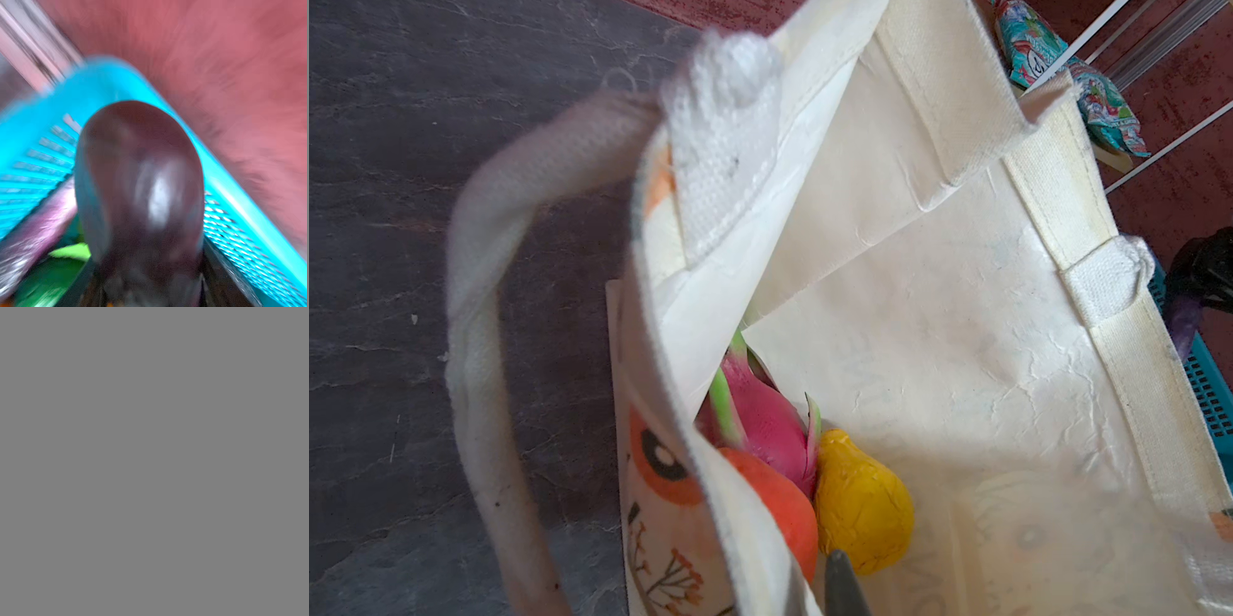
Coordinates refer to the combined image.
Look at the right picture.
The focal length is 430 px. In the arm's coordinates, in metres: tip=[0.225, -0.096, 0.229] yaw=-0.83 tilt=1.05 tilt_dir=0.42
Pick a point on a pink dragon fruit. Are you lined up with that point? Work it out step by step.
Pink dragon fruit: pixel (761, 416)
Going straight down, the gripper lands at: (630, 582)
Offset right in the picture ≈ 0.045 m
Offset up in the picture ≈ 0.078 m
Picture right, in the arm's axes = (cos(yaw), sin(yaw)) = (cos(-0.83), sin(-0.83)) = (0.675, -0.738)
Picture up, in the arm's axes = (-sin(yaw), cos(yaw)) = (0.738, 0.675)
Move = offset right × picture right + offset up × picture up = 0.045 × (0.675, -0.738) + 0.078 × (0.738, 0.675) = (0.088, 0.019) m
Goal = tip + move = (0.225, -0.096) + (0.088, 0.019) = (0.313, -0.077) m
Length of the move = √(0.088² + 0.019²) = 0.090 m
Lined up (within 0.02 m)? 0.090 ≥ 0.02, so no
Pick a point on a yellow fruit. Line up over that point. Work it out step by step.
Yellow fruit: pixel (860, 502)
Going straight down, the gripper lands at: (630, 582)
Offset right in the picture ≈ 0.107 m
Offset up in the picture ≈ 0.038 m
Picture right, in the arm's axes = (cos(yaw), sin(yaw)) = (cos(-0.83), sin(-0.83)) = (0.675, -0.738)
Picture up, in the arm's axes = (-sin(yaw), cos(yaw)) = (0.738, 0.675)
Move = offset right × picture right + offset up × picture up = 0.107 × (0.675, -0.738) + 0.038 × (0.738, 0.675) = (0.100, -0.053) m
Goal = tip + move = (0.225, -0.096) + (0.100, -0.053) = (0.325, -0.149) m
Length of the move = √(0.100² + (-0.053)²) = 0.113 m
Lined up before the move (within 0.02 m)? 0.113 ≥ 0.02, so no
